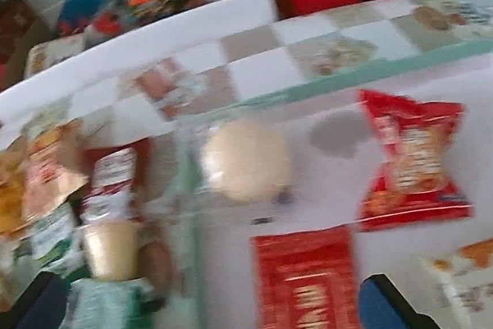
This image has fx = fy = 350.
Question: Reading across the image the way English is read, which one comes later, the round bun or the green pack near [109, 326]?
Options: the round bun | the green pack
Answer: the round bun

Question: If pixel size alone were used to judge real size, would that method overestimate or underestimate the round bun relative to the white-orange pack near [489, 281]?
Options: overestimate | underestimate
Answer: underestimate

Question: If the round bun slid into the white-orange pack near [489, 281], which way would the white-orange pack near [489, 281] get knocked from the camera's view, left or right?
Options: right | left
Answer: right

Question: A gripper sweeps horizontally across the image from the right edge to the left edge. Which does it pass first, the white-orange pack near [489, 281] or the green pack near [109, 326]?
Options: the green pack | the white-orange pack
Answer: the white-orange pack

